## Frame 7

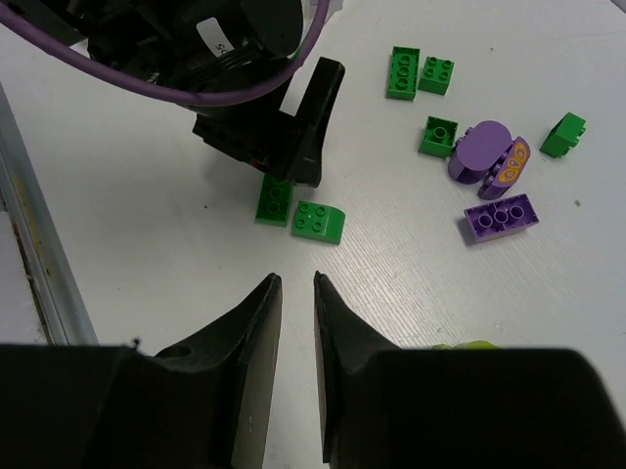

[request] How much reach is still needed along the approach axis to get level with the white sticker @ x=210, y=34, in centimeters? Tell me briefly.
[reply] Roughly 11.3 centimetres ahead of the tips.
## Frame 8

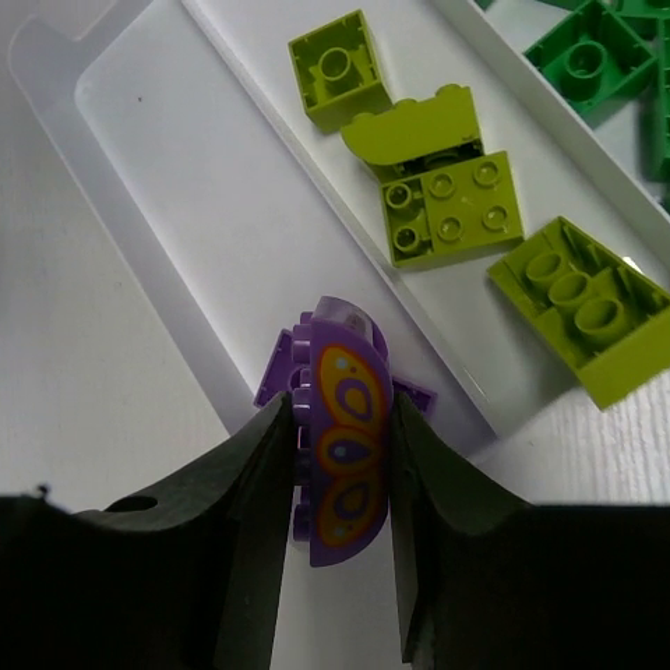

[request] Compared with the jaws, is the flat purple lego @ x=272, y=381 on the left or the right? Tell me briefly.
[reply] Looks like left.
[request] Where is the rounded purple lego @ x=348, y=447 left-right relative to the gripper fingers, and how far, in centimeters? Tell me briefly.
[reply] Just about 0.2 centimetres right.
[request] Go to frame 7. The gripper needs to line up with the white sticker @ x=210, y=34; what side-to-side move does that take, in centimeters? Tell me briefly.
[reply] About 4.4 centimetres left.
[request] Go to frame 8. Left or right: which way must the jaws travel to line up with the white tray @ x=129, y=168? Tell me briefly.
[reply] Left!
